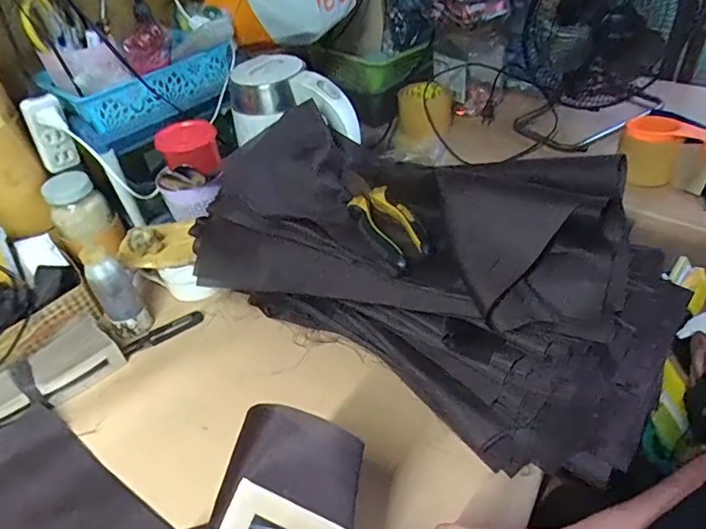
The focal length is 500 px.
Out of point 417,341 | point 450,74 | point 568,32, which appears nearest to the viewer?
point 417,341

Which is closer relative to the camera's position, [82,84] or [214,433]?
[214,433]

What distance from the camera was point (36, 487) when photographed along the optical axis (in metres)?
0.496

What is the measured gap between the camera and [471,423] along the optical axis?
0.450 m

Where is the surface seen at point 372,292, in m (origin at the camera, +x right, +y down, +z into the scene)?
(0.020, 0.028, 0.505)

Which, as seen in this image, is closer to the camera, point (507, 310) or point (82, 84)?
point (507, 310)

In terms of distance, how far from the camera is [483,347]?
0.439m

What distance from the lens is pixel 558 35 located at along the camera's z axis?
0.822 m

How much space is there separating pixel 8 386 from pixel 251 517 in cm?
41.2

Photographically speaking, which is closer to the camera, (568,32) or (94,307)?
(94,307)

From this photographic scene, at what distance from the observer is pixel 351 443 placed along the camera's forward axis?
316 mm

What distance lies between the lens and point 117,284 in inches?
23.92

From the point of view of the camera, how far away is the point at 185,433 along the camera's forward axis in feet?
1.715

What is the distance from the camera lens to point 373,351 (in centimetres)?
53.3

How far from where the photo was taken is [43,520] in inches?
18.67

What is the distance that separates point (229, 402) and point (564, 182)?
0.406m

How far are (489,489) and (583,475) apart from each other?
0.293ft

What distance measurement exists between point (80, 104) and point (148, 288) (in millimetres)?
254

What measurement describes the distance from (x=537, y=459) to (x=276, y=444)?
264mm

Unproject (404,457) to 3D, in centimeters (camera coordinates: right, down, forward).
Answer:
(5.0, 18.6, 47.9)

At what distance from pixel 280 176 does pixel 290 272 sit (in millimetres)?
139

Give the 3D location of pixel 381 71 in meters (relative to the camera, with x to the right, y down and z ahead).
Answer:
(0.056, -0.379, 0.977)

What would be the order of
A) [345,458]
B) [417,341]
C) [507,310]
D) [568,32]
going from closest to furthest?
1. [345,458]
2. [507,310]
3. [417,341]
4. [568,32]
